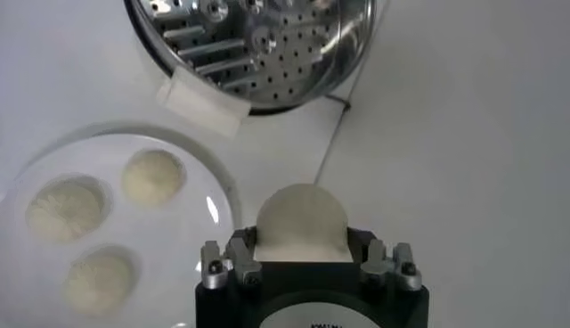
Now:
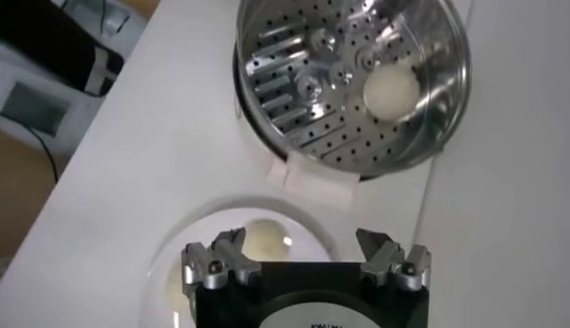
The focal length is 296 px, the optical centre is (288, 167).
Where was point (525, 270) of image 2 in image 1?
[402, 223]
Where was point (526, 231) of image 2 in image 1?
[409, 191]
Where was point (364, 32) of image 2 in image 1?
out of view
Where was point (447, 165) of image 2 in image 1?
[352, 123]
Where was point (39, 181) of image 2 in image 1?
out of view
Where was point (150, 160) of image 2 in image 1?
[13, 65]
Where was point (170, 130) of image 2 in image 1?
[45, 33]
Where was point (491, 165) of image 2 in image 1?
[390, 129]
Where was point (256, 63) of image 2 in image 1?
out of view
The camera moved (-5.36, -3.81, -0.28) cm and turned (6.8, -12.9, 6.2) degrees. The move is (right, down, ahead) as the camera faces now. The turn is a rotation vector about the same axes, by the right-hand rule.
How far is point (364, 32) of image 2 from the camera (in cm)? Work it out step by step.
Match in image 1: out of view, so can't triangulate
Depth ≈ 42.4 cm
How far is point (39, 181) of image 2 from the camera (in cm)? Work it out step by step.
Match in image 1: out of view, so can't triangulate
Depth ≈ 106.0 cm
